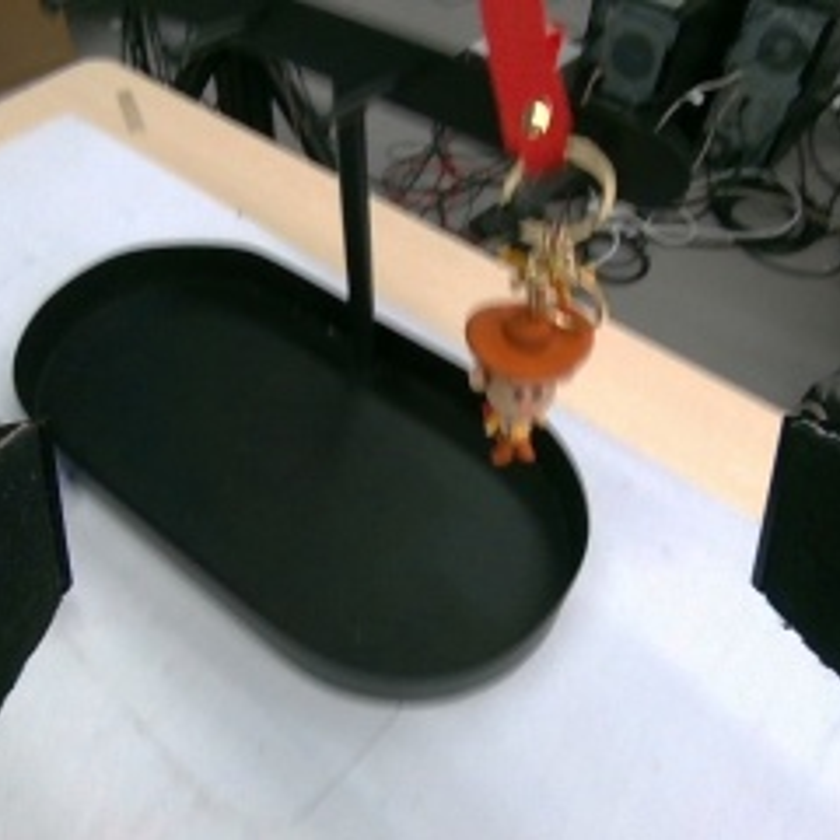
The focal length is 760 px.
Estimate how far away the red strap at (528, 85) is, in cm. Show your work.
Physical size ~ 1.7 cm
Endpoints: (495, 91), (561, 81)
Apparent size = sqrt((561 - 495)**2 + (91 - 81)**2) = 67 px
Depth = focal length * physical size / apparent size = 760 * 1.7 / 67 = 19.3 cm
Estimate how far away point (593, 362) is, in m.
0.42
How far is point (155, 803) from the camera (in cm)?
27.6
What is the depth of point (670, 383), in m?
0.41
